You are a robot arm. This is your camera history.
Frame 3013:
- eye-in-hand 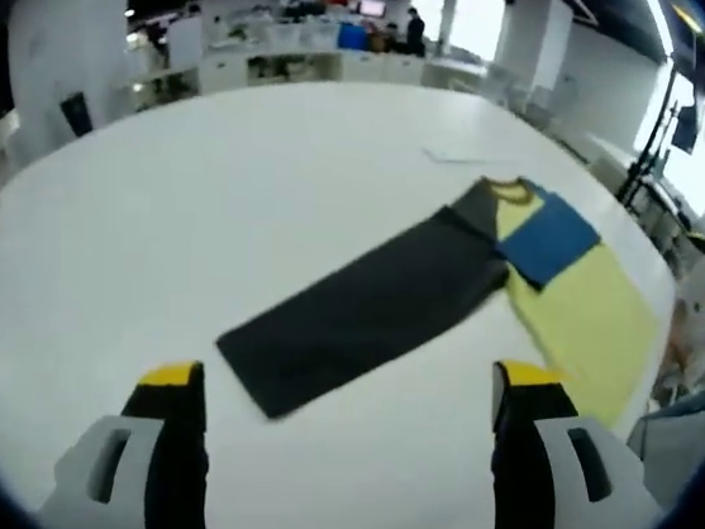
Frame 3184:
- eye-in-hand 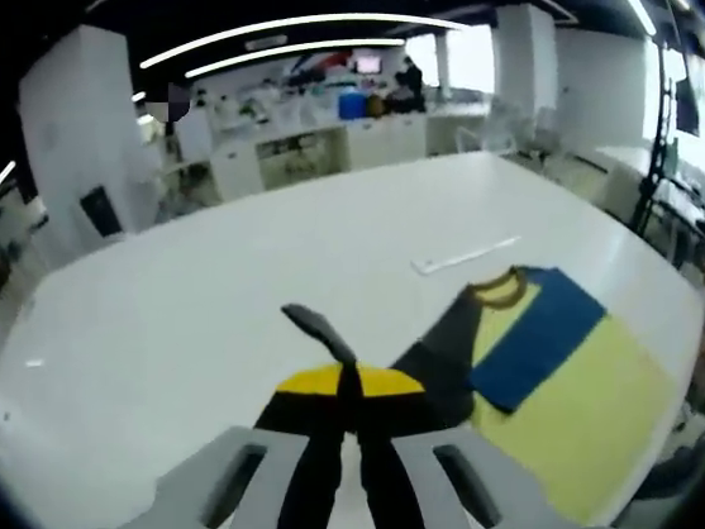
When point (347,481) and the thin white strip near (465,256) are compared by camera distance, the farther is the thin white strip near (465,256).
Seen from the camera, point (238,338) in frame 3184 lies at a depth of 410 millimeters.
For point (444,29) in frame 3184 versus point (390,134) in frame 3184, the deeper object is point (444,29) in frame 3184.
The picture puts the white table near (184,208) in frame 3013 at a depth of 311 millimeters.
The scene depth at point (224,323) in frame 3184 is 440 millimeters.
